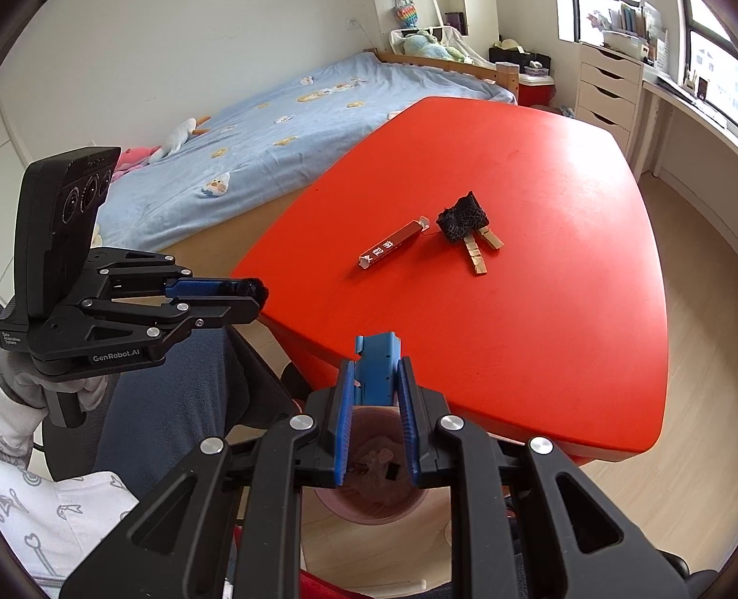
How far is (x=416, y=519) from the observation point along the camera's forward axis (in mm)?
509

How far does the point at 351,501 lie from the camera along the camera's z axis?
46.6 centimetres

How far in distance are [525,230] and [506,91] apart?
77.6 centimetres

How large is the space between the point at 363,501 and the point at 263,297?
1.736ft

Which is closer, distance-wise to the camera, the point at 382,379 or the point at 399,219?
the point at 382,379

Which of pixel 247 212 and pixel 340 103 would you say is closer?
pixel 247 212

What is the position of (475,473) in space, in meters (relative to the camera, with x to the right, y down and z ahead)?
(0.025, 0.041, 0.058)

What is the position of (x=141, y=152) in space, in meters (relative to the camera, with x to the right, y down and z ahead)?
(-1.320, -0.837, 1.155)

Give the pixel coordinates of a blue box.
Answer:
(377,369)

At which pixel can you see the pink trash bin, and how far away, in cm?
(373, 492), 54.2 cm

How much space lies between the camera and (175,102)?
1119mm

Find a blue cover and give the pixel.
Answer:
[286, 114]

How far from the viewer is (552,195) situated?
13.25 inches

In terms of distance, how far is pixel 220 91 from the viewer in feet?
3.982

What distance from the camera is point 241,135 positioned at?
95.0cm

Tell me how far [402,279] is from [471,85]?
95.0 cm

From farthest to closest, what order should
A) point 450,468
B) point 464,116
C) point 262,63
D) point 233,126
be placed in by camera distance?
point 262,63
point 233,126
point 464,116
point 450,468

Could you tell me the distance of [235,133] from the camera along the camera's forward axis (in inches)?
39.28

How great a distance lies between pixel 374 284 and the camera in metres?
0.300

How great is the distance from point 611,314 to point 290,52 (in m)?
1.899
